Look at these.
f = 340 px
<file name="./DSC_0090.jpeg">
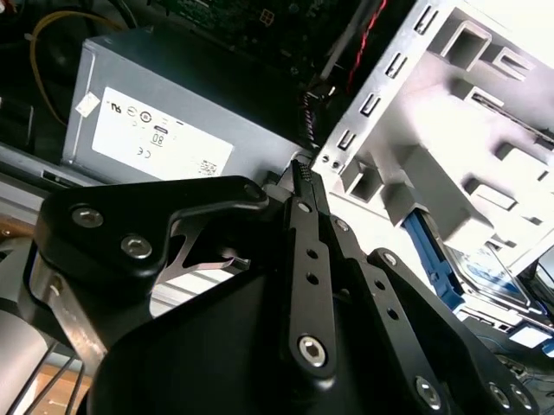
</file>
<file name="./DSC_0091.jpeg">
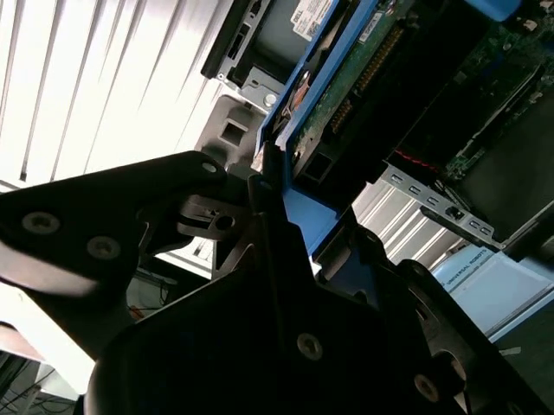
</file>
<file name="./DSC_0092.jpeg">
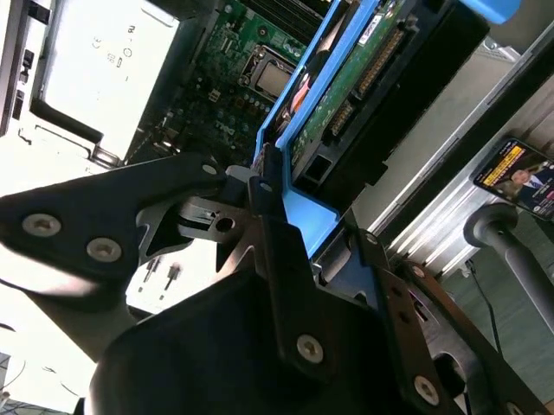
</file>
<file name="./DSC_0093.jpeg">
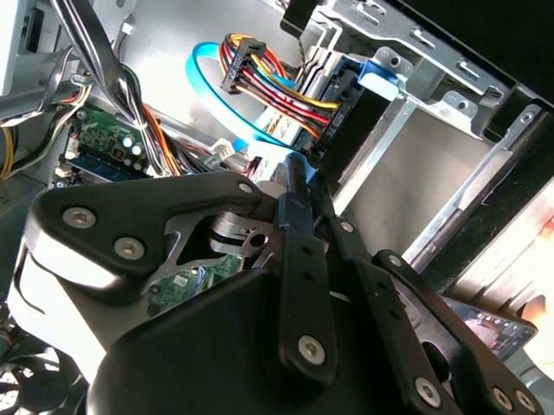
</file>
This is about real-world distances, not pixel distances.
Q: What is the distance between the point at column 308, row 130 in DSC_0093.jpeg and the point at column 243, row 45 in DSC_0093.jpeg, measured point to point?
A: Straight line: 1.8 inches.
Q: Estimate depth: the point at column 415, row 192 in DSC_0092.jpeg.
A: 12.1 inches from the camera.
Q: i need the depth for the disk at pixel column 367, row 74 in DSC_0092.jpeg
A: Estimated at 4.5 inches.
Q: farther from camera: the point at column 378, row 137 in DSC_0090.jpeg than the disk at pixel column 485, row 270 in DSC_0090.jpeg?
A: yes
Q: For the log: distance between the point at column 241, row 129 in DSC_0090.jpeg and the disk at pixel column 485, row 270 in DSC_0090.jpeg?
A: They're about 10.2 inches apart.
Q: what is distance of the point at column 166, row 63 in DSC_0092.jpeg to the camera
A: The depth is 10.9 inches.
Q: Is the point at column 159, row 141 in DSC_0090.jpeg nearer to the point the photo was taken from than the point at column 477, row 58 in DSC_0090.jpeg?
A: yes
